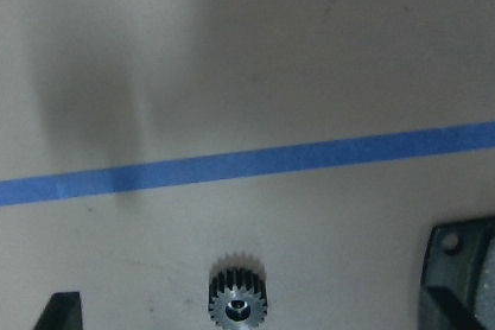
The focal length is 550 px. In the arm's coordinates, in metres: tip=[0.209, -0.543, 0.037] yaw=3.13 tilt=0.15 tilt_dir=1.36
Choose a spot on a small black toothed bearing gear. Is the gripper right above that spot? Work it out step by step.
Small black toothed bearing gear: pixel (236, 289)
Where the gripper would land: (241, 231)
Gap right in the picture ~ -0.002 m
Gap up in the picture ~ -0.019 m
Picture right, in the arm's axes = (cos(yaw), sin(yaw)) = (cos(3.13), sin(3.13)) = (-1.000, 0.012)
Picture up, in the arm's axes = (-sin(yaw), cos(yaw)) = (-0.012, -1.000)
Move = gap right * picture right + gap up * picture up = -0.002 * (-1.000, 0.012) + (-0.019) * (-0.012, -1.000) = (0.002, 0.019) m
Target = tip + move = (0.209, -0.543) + (0.002, 0.019) = (0.211, -0.524) m
Length of the move = sqrt(0.002**2 + 0.019**2) = 0.019 m
Lined up (within 0.02 m)? 0.019 < 0.02, so yes
